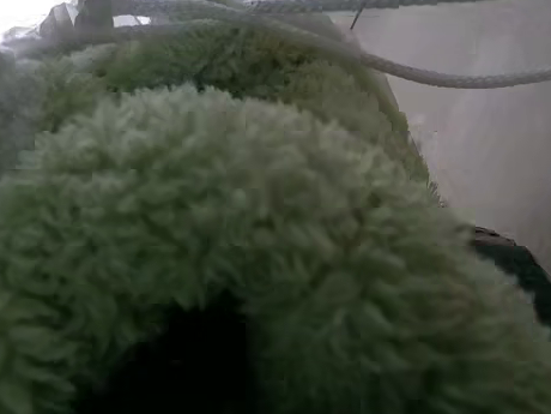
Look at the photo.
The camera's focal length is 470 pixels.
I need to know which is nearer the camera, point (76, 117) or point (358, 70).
Point (76, 117).
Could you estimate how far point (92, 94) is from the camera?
7.1 cm.
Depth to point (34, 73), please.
6.8 cm.
